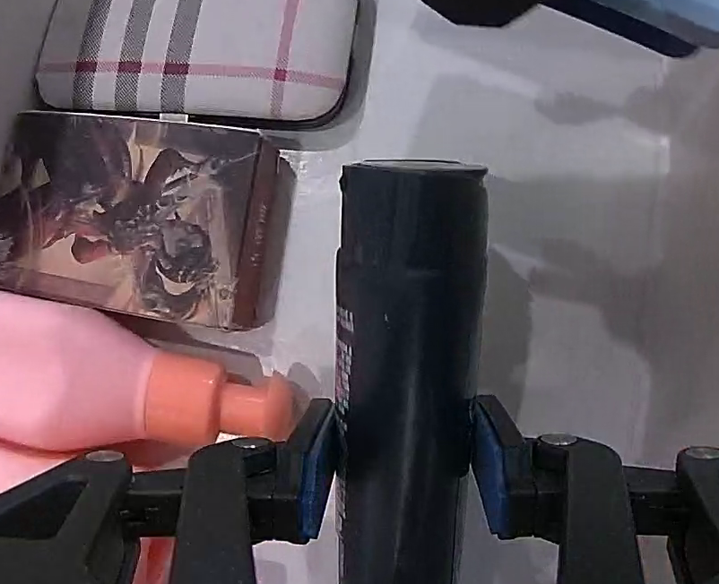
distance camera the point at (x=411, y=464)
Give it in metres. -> 0.118 m
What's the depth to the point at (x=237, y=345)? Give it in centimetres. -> 18.3 cm
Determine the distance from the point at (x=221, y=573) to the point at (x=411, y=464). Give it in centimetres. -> 5.6 cm
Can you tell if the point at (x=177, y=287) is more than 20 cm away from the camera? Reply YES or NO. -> NO
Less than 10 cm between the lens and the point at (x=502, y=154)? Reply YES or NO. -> NO
